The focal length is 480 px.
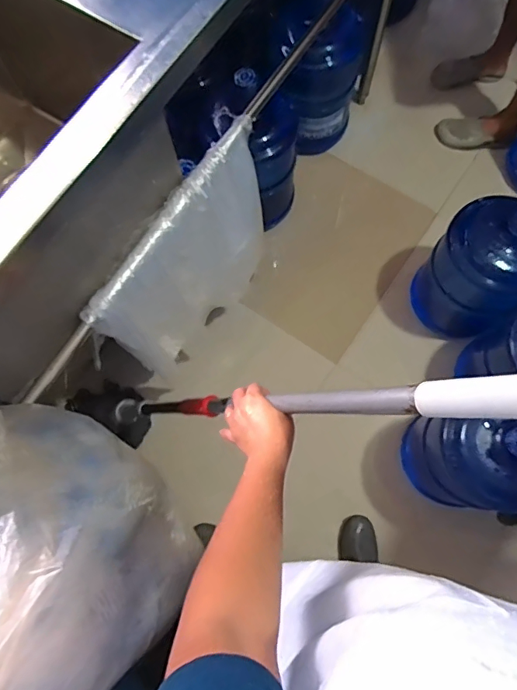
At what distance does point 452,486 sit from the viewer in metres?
1.003

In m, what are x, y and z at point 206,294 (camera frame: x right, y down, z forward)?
(-0.118, -0.114, 1.089)

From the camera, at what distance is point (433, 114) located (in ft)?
5.090

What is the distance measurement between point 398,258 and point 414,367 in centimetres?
35.6

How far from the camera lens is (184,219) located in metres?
0.894

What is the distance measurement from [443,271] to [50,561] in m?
0.997

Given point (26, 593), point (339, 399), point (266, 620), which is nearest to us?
point (266, 620)

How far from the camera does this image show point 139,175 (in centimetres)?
80.5

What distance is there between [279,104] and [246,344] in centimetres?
64.3

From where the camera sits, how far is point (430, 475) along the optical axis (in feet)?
3.499

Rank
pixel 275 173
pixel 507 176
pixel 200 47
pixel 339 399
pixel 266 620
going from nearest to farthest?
pixel 266 620 → pixel 339 399 → pixel 200 47 → pixel 275 173 → pixel 507 176

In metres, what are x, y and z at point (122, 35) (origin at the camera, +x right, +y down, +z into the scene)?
(-0.182, -0.413, 0.637)

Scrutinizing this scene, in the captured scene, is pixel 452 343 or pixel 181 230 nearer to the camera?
pixel 181 230

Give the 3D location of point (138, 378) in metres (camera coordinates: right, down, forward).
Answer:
(-0.342, 0.094, 1.361)

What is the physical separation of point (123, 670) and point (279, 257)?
137.6 centimetres

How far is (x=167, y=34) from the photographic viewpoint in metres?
0.621

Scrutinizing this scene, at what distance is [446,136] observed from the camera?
4.976 ft

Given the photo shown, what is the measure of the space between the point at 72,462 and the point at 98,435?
0.073 metres

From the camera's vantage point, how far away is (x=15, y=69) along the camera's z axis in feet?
2.998

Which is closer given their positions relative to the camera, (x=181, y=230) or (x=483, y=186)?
(x=181, y=230)

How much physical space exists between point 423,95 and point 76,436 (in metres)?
1.491

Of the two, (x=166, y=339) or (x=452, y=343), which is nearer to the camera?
(x=166, y=339)

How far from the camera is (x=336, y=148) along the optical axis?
158.1 centimetres
